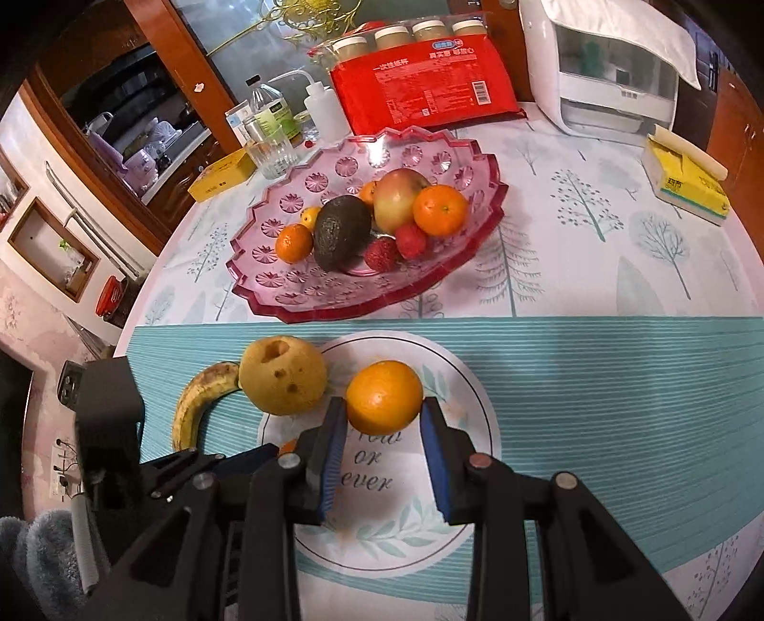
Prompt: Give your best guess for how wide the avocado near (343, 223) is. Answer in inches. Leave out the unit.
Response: 2.7

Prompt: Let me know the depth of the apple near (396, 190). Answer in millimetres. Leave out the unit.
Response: 243

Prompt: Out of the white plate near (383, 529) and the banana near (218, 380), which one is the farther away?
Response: banana

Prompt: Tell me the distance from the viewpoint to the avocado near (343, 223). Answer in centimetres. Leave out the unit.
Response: 26.3

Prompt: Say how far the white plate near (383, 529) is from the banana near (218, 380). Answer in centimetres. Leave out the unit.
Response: 20.1

